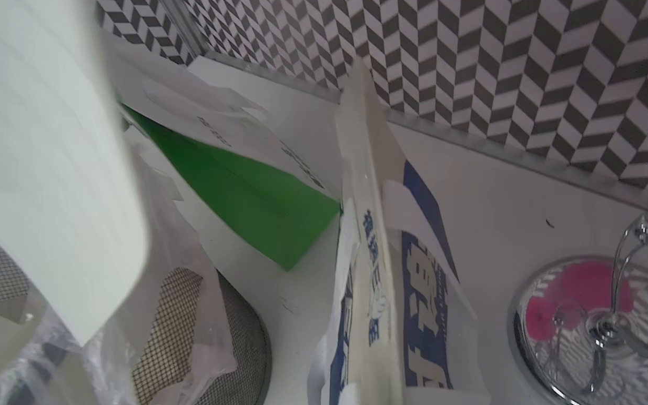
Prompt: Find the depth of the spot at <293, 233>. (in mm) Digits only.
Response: 431

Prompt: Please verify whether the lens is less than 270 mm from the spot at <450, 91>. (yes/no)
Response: no

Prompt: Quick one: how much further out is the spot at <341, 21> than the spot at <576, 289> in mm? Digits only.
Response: 116

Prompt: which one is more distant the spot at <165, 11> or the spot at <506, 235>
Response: spot at <165, 11>

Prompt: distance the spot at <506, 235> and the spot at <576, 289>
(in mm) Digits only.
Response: 80

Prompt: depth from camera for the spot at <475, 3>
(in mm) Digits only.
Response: 362

